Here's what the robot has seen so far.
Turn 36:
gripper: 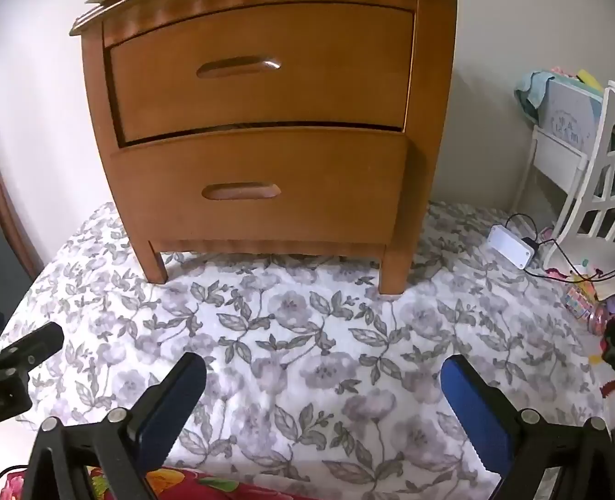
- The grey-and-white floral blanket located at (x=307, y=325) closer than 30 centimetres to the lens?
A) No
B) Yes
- A)
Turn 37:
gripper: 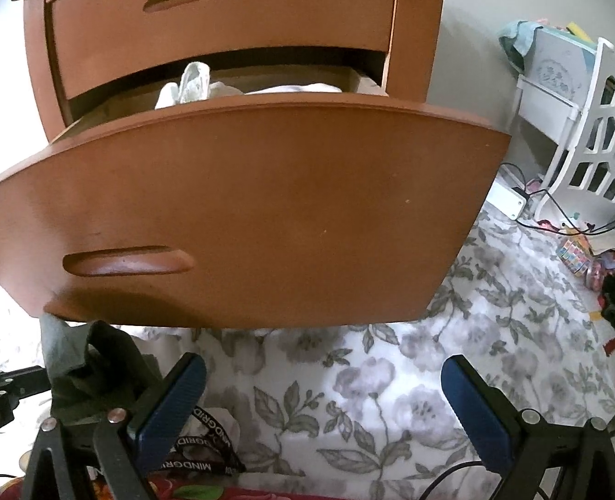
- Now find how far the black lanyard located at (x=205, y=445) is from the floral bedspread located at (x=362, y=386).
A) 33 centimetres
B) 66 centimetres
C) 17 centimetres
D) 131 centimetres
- C)
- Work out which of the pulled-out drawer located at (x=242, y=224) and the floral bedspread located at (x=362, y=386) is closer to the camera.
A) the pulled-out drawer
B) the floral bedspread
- A)
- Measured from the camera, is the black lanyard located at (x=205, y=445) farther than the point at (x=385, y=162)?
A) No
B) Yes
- B)
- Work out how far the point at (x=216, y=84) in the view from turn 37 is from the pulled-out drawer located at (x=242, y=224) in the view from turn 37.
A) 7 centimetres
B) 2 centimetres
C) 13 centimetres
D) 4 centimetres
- C)
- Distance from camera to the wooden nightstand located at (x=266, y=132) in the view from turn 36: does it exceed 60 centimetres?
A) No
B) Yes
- A)
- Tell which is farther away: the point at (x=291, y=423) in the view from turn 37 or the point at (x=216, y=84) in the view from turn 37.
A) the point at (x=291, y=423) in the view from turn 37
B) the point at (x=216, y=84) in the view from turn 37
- A)
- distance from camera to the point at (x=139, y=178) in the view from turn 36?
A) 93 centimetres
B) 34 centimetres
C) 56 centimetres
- B)
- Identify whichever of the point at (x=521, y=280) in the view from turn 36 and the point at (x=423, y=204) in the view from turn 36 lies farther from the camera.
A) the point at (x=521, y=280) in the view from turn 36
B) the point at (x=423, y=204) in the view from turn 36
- A)
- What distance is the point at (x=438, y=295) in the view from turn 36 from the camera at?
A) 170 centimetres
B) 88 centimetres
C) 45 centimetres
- C)
